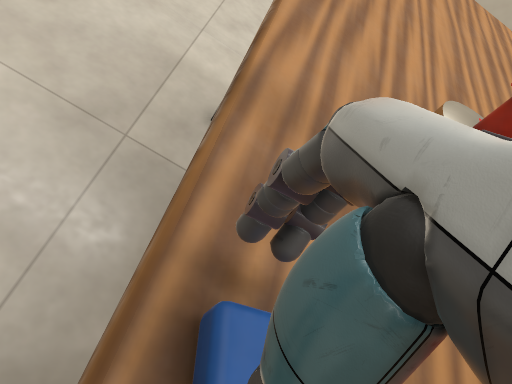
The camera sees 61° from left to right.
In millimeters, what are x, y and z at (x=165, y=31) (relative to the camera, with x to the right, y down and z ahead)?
(-370, -657, 1779)

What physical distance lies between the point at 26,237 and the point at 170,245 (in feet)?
2.981

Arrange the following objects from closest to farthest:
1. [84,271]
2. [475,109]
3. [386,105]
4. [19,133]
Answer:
1. [386,105]
2. [475,109]
3. [84,271]
4. [19,133]

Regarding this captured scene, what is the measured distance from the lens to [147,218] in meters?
1.234

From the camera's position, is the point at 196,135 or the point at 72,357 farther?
the point at 196,135

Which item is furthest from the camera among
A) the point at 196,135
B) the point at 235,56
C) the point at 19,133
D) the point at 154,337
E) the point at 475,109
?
the point at 235,56

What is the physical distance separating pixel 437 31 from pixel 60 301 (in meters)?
0.991

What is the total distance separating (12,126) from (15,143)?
5.8 cm

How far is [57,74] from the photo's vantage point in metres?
1.359

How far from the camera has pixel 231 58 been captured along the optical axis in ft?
6.300

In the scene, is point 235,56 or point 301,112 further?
point 235,56

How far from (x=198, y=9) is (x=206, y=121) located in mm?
718

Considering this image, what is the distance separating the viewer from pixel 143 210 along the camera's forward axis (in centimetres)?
124.2

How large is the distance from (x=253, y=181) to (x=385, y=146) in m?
0.230

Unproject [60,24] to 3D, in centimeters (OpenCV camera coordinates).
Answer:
(-66.9, -57.3, 148.9)

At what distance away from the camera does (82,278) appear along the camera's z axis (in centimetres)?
104.5

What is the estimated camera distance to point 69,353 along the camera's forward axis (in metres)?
0.941

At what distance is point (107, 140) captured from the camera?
1.315m

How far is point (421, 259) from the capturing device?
0.089 metres

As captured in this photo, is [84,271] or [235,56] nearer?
[84,271]

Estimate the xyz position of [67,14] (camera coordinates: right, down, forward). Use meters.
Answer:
(-0.665, -0.626, 1.535)

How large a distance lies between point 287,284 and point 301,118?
1.087ft

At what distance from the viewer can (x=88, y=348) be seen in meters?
0.966
